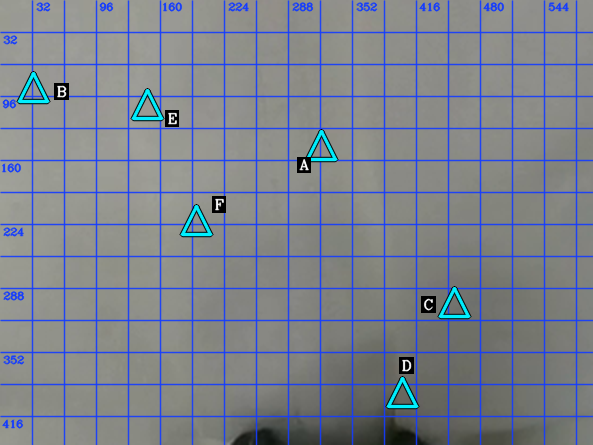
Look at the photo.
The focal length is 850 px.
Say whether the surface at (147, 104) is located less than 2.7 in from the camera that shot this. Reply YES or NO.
NO
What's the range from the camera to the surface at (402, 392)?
The range from the camera to the surface at (402, 392) is 5.9 in.
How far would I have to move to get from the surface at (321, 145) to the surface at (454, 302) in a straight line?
The segment joining the surface at (321, 145) and the surface at (454, 302) has a length of 1.4 in.
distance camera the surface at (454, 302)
The surface at (454, 302) has a depth from the camera of 5.7 in.
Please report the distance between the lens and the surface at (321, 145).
Looking through the camera, the surface at (321, 145) is about 5.7 in away.
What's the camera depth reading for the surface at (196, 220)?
From the lens, the surface at (196, 220) is about 5.9 in away.
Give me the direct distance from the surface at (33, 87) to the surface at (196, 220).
The distance separating the surface at (33, 87) and the surface at (196, 220) is roughly 1.4 in.
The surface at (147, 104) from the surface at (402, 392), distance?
The Euclidean distance from the surface at (147, 104) to the surface at (402, 392) measures 2.6 in.
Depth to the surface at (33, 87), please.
As far as I can tell, the surface at (33, 87) is 6.0 in from the camera.
